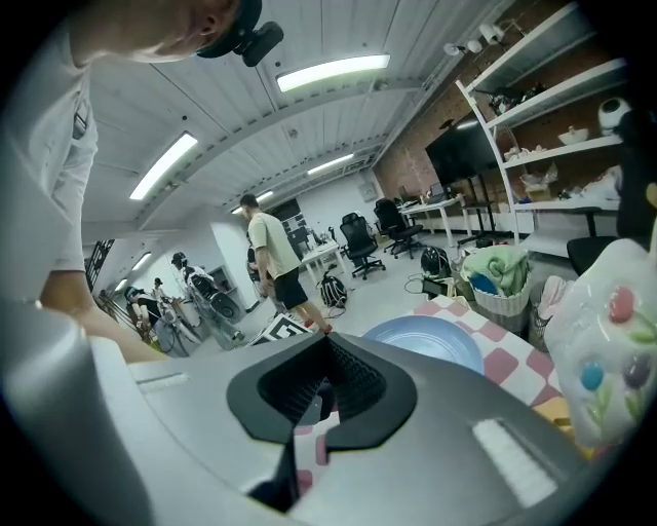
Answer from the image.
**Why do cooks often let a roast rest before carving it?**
Resting helps the meat hold on to its juices when it is sliced.

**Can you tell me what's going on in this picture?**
A gripper is held over a table in a large room with desks, office chairs, shelves and bicycles, while one person stands close by and another is further back.

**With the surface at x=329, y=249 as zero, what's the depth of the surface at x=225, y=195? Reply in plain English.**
by 0.88 m

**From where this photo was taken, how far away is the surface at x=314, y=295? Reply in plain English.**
It's roughly 2.72 m from the lens.

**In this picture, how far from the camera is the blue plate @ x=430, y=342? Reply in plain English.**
Roughly 0.32 m.

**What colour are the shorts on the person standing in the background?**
Black

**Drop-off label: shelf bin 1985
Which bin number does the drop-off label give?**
Bin 1985

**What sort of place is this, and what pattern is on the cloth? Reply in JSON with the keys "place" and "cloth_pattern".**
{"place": "indoor office or workshop", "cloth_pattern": "checkered"}

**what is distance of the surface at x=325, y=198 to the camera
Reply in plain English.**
About 4.53 m.

